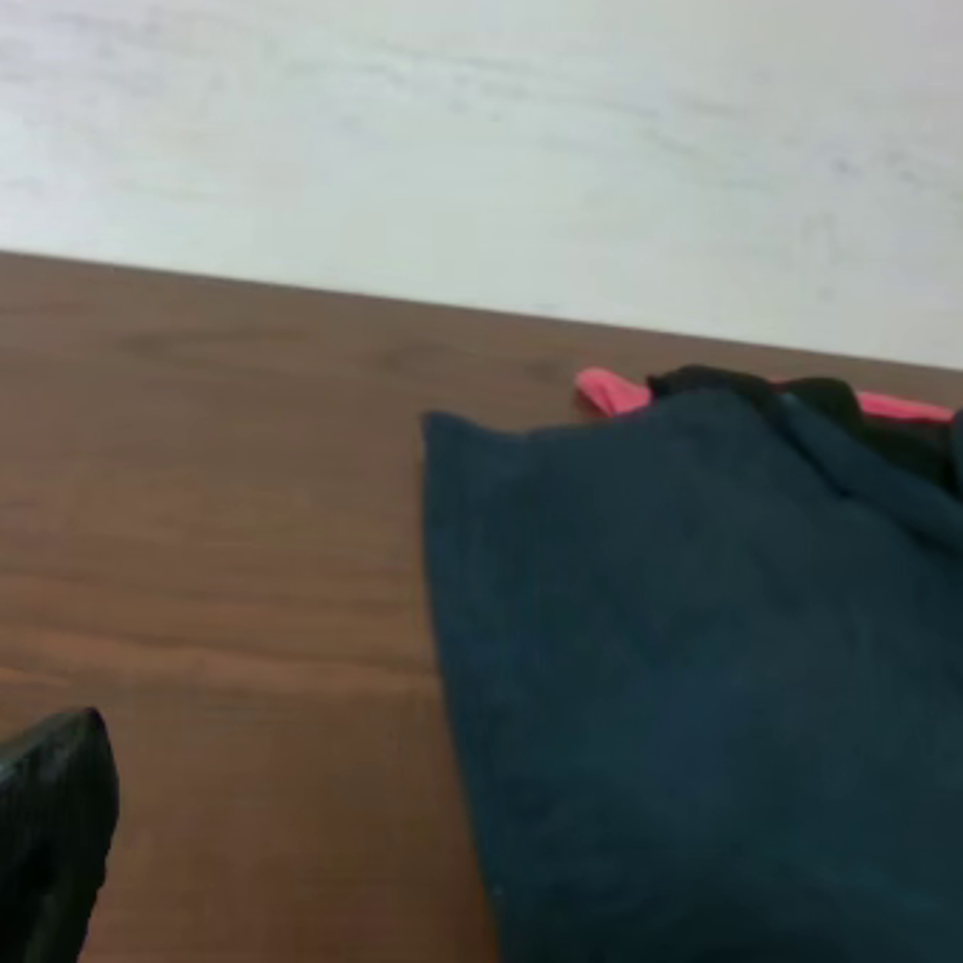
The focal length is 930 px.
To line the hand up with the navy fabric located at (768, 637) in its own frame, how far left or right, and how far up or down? right 7.9 cm / down 14.3 cm
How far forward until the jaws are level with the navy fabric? 22.1 cm
